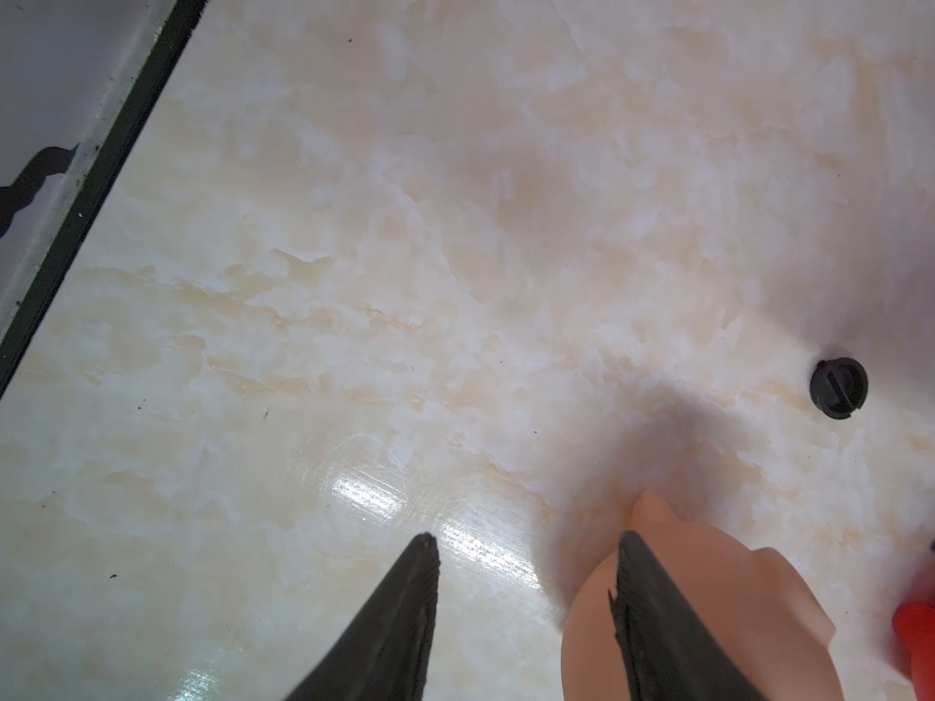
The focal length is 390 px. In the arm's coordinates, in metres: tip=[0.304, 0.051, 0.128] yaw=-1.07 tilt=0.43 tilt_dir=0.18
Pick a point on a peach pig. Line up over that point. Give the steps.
Peach pig: at (714, 594)
Where the gripper would land: (490, 421)
Offset right in the image ≈ 0.082 m
Offset up in the image ≈ -0.048 m
Image right, in the arm's axes = (cos(yaw), sin(yaw)) = (cos(-1.07), sin(-1.07)) = (0.480, -0.877)
Image up, in the arm's axes = (-sin(yaw), cos(yaw)) = (0.877, 0.480)
Move = offset right * image right + offset up * image up = 0.082 * (0.480, -0.877) + (-0.048) * (0.877, 0.480) = (-0.003, -0.095) m
Goal = tip + move = (0.304, 0.051) + (-0.003, -0.095) = (0.301, -0.044) m
Distance to move = sqrt((-0.003)^2 + (-0.095)^2) = 0.095 m
Lined up to begin with (within 0.02 m)? 0.095 >= 0.02, so no
